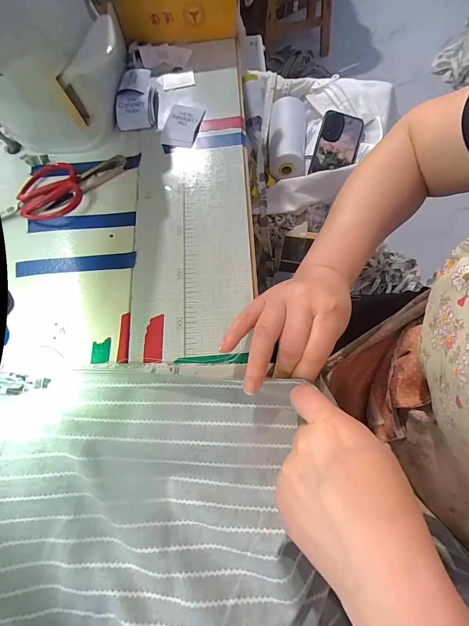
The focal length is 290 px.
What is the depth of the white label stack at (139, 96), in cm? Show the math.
Opposite edges: (136, 68), (136, 130)
True size across the line of sight ≈ 7.3 cm
Size in the image = 130 - 68 = 62 px
Depth = focal length * true size / size in the image = 290 * 7.3 / 62 = 34.1 cm
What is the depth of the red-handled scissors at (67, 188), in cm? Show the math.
Opposite edges: (22, 187), (122, 172)
True size across the line of sight ≈ 11.1 cm
Size in the image = sqrt((122 - 22)^2 + (187 - 172)^2) = 101 px
Depth = focal length * true size / size in the image = 290 * 11.1 / 101 = 31.9 cm
